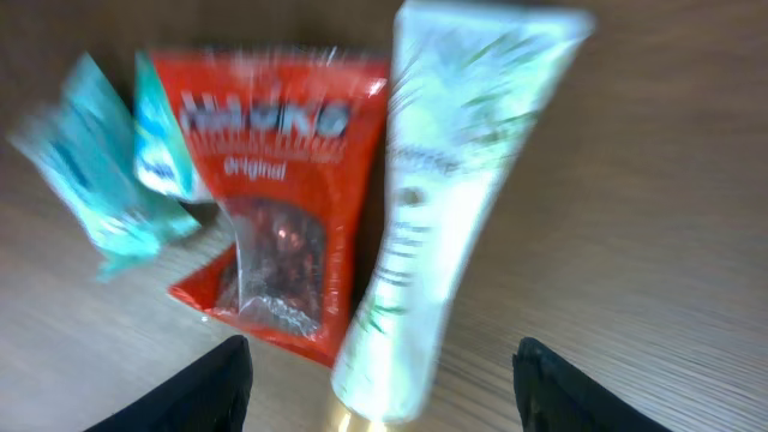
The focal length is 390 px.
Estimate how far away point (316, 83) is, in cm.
19.8
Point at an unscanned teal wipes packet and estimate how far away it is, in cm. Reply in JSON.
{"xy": [76, 138], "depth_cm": 24.0}
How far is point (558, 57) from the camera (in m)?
0.151
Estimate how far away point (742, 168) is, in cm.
15.7
